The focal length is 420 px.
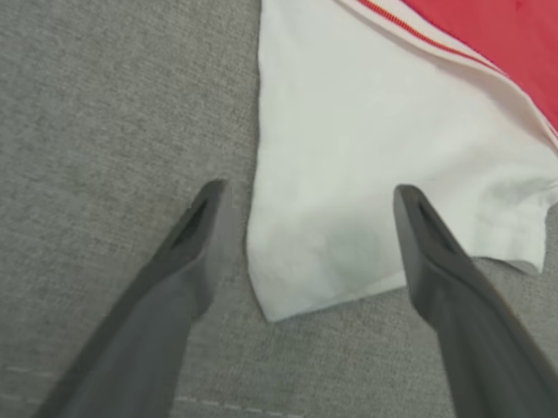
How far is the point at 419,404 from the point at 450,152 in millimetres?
82

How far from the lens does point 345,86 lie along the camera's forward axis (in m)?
0.133

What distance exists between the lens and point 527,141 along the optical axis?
15.2 cm

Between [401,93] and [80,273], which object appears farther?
[401,93]

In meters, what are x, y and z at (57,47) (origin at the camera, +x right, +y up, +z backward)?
(-0.054, 0.039, -0.099)

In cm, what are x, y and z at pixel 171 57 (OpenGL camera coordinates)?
(-2.9, 4.2, -11.2)

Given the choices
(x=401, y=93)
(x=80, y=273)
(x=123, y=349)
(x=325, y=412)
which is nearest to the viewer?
(x=123, y=349)

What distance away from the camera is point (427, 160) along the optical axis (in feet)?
0.450

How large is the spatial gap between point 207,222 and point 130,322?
26 mm

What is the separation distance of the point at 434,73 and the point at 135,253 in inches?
4.77

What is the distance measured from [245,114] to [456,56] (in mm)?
88

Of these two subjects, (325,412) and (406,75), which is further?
(406,75)

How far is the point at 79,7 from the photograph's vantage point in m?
0.103

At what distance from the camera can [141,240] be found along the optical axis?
3.98 inches

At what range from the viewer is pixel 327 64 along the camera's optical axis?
132mm

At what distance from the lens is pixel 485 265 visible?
147mm

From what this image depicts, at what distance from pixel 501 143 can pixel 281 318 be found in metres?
0.104

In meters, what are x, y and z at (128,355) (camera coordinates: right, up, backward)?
(-0.023, -0.022, -0.066)

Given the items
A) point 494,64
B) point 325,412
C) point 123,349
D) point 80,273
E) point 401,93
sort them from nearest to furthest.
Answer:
point 123,349
point 80,273
point 325,412
point 401,93
point 494,64

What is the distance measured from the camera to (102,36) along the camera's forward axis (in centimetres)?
10.4

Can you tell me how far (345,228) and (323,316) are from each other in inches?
1.00

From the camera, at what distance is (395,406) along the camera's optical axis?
4.87 inches

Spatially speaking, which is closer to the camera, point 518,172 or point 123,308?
point 123,308
